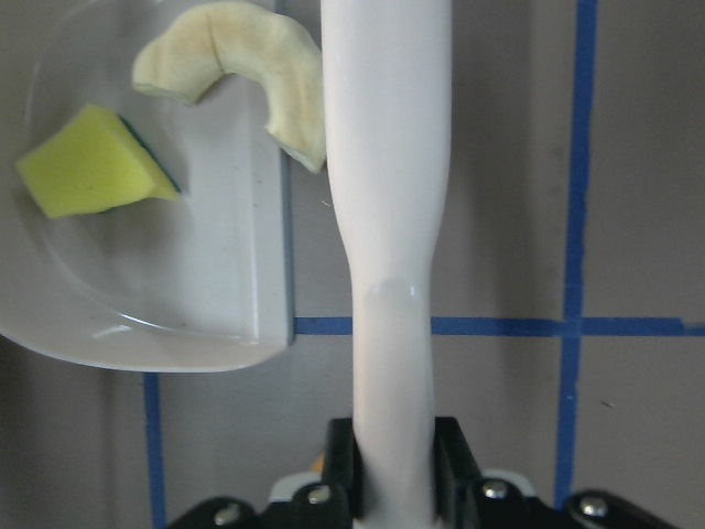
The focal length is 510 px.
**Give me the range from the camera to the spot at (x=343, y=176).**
16.3 centimeters

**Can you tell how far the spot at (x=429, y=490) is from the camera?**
15.0 centimeters

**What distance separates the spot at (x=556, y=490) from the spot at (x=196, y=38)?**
30.0 centimeters

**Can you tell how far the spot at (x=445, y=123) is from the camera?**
16.6 centimeters

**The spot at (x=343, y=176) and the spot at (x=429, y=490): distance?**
9.8 centimeters

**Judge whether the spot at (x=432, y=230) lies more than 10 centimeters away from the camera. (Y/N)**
Y

